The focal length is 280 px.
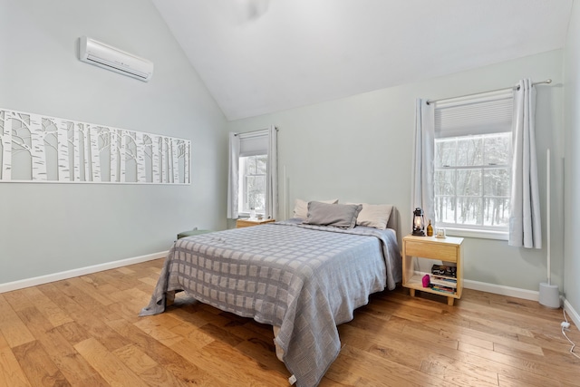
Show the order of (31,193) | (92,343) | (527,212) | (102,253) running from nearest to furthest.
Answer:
(92,343) < (527,212) < (31,193) < (102,253)

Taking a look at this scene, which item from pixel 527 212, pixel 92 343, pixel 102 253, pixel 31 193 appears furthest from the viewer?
pixel 102 253

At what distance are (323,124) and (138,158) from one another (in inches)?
105

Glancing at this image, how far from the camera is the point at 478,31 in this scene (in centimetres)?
261

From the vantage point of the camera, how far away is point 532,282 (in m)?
2.63

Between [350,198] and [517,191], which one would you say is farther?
[350,198]

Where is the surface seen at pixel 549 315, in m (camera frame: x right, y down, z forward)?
(2.14, 1.01, 2.29)

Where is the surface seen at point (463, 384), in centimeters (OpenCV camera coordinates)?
(93, 102, 149)

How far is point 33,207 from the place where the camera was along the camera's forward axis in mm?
3027

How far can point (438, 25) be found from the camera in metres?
2.70

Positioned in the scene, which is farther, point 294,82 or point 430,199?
point 294,82

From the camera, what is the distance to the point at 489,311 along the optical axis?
2.39 meters

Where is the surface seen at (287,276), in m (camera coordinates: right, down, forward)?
(-0.01, 0.51, 1.71)

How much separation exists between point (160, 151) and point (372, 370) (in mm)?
3886

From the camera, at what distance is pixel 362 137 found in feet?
11.9

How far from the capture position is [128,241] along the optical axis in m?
3.83

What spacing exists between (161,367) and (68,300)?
1.66 m

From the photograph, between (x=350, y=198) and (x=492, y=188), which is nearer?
(x=492, y=188)

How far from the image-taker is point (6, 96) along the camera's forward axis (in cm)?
284

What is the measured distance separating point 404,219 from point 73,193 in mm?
3950

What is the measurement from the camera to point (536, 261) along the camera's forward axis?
261cm

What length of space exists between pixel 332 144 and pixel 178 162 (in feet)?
7.97

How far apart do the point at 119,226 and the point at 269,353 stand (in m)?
2.97
